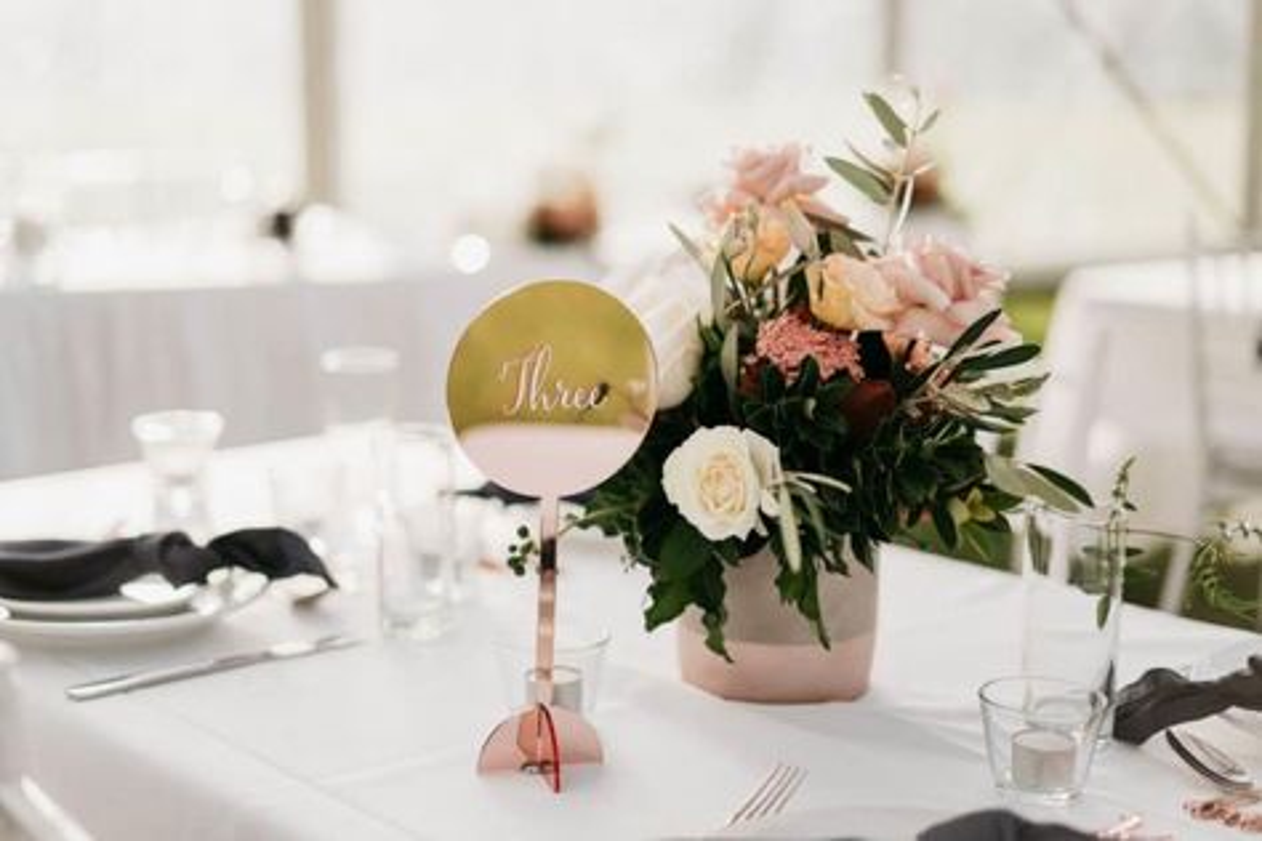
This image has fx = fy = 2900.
In camera coordinates, the silver fork near x=770, y=794 has a depth of 1.55 m.
The silver knife has a depth from the camera of 1.75 m.
The rose gold sign stand near x=549, y=451 and the silver fork near x=770, y=794 sit about 0.23 m from each other.
Looking at the surface at x=792, y=403 and the surface at x=344, y=610, what sits nearer the lens is the surface at x=792, y=403.
The depth of the floral centerpiece near x=818, y=392 is 1.61 m.
